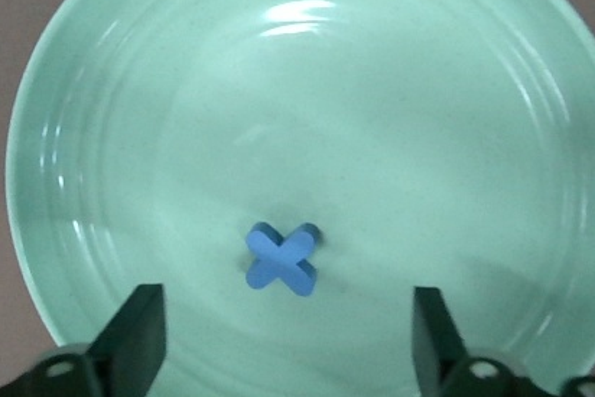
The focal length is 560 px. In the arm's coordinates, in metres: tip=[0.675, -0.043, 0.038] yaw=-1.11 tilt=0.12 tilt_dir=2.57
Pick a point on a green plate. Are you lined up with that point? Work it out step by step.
Green plate: pixel (332, 57)
Going straight down, the gripper lands at: (302, 282)
Offset right in the image: about 0.011 m
Offset up in the image: about 0.078 m
Image right, in the arm's axes = (cos(yaw), sin(yaw)) = (cos(-1.11), sin(-1.11)) = (0.445, -0.896)
Image up, in the arm's axes = (-sin(yaw), cos(yaw)) = (0.896, 0.445)
Move = offset right * image right + offset up * image up = 0.011 * (0.445, -0.896) + 0.078 * (0.896, 0.445) = (0.075, 0.025) m
Target = tip + move = (0.675, -0.043) + (0.075, 0.025) = (0.750, -0.018) m
Length of the move = sqrt(0.075^2 + 0.025^2) = 0.079 m
Lined up (within 0.02 m)? 0.079 >= 0.02, so no
